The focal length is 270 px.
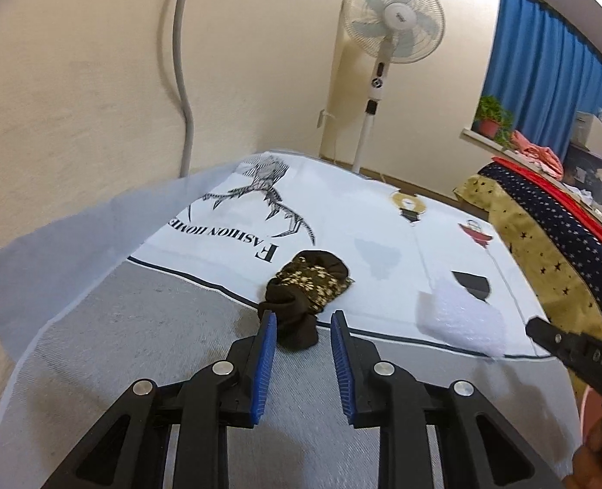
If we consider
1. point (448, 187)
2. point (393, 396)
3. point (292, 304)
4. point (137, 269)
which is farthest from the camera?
point (448, 187)

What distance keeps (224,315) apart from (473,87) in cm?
158.7

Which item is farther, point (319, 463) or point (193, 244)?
point (193, 244)

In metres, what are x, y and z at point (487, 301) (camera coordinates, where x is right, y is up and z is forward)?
(0.213, -0.064, 0.246)

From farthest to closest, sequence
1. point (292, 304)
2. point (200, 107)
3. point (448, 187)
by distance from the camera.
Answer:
point (448, 187), point (200, 107), point (292, 304)

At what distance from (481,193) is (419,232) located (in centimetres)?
71.4

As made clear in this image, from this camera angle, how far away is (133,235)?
8.31 inches

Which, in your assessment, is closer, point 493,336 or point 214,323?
point 214,323

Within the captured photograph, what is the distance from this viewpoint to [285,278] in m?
0.185

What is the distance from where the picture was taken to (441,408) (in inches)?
2.38

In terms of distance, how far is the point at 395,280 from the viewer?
257mm

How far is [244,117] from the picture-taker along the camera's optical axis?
0.380m

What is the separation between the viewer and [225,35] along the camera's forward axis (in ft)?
0.752

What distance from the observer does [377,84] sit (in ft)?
3.287

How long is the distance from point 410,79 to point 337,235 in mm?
1275

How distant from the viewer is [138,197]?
20.6 cm

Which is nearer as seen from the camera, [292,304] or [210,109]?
[292,304]

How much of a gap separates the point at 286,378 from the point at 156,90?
0.248 m

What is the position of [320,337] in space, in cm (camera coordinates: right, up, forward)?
(1.4, -6.7, 18.5)

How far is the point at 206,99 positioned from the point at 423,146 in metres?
1.354

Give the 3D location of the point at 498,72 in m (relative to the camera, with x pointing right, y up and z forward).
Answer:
(1.546, 1.369, 1.327)

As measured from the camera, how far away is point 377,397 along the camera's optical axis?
0.067m

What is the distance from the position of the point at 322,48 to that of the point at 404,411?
0.950 m
